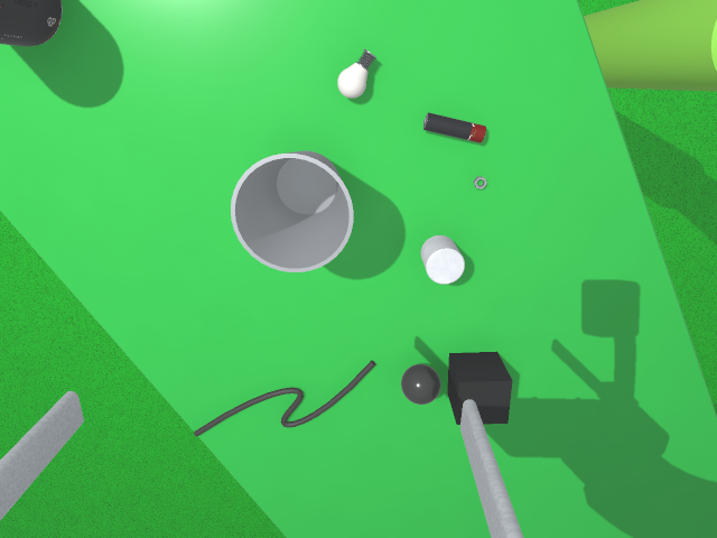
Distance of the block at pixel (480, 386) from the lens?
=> About 43.4 centimetres from the camera.
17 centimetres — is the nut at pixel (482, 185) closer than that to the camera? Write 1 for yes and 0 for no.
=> 0
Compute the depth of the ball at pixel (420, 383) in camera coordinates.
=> I'd say 45.0 centimetres.
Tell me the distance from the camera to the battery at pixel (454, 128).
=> Somewhere near 38.1 centimetres.
